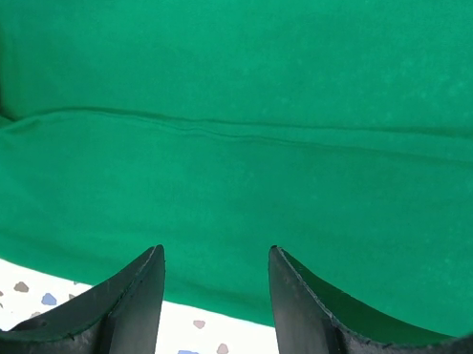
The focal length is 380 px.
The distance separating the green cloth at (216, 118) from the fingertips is 109mm.
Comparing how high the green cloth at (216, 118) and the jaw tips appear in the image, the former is higher.
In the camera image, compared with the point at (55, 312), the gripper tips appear higher.
